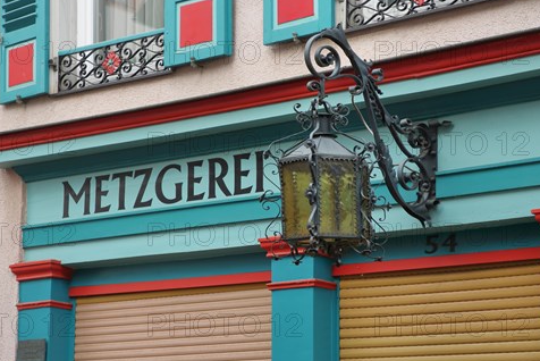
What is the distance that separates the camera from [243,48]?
13.3 m

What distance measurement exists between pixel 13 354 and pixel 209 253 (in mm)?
2256

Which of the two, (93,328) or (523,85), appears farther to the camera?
(93,328)

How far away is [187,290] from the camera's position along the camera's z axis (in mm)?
13889

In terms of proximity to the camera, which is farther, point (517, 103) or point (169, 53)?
point (169, 53)

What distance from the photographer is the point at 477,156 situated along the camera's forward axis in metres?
11.6

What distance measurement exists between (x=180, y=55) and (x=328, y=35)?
11.9 ft

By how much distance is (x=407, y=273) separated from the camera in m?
12.3

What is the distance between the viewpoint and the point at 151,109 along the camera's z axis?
13.5 metres

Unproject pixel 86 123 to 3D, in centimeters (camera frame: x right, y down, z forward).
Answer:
(-147, -46, 1399)

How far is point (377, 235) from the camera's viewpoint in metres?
12.2

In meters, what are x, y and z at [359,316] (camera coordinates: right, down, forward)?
(0.64, 0.98, 12.58)

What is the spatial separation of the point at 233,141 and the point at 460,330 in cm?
250

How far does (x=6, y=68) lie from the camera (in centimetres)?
1509

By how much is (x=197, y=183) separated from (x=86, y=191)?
4.13ft

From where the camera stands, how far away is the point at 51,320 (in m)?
14.5

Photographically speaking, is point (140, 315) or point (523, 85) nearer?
point (523, 85)

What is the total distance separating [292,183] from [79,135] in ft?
15.3

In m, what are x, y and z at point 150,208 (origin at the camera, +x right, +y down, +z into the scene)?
(-0.95, 0.22, 13.85)

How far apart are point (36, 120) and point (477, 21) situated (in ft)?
15.1

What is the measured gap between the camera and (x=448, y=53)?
37.7ft
